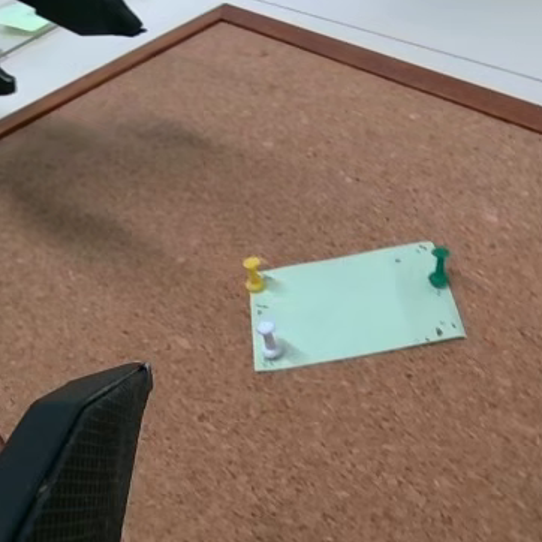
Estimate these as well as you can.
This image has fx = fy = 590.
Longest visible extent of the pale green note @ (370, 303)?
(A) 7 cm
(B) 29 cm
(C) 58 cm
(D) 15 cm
A
